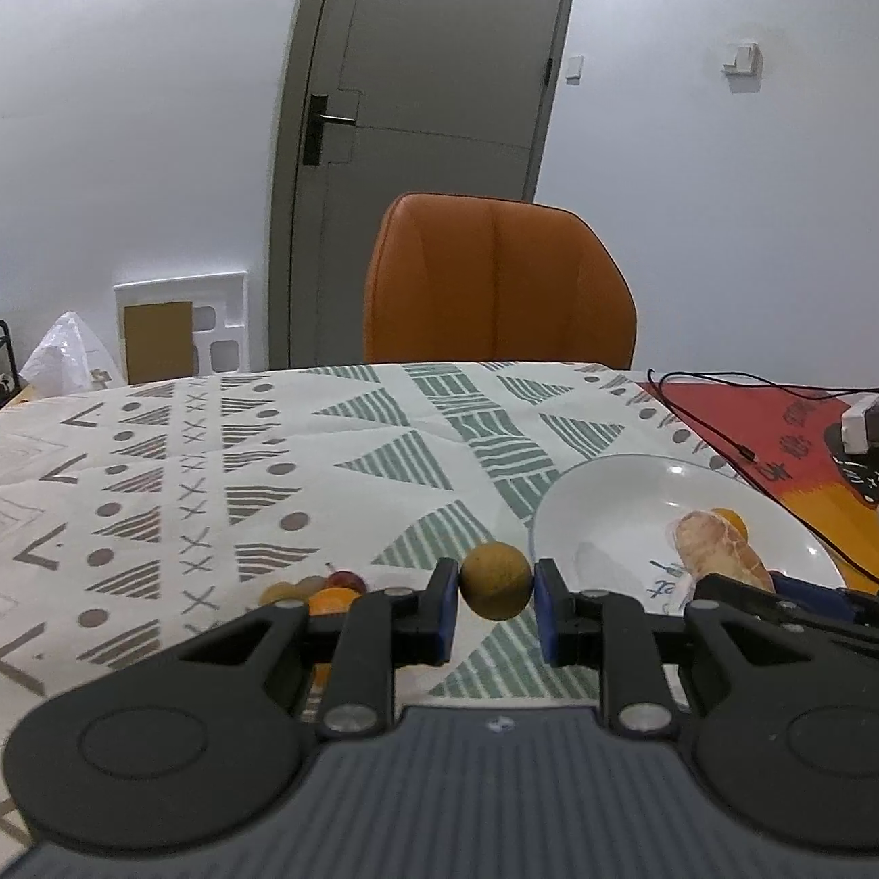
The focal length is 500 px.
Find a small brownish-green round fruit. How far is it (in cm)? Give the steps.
Pixel: (494, 578)
Endpoints: (496, 542), (496, 620)
Apparent size = 620 - 542 = 78 px
Real size ≈ 2.3 cm
Distance = focal length * real size / apparent size = 500 * 2.3 / 78 = 14.7 cm
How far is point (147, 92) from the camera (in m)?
0.91
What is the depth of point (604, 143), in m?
1.26
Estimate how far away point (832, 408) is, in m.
0.67
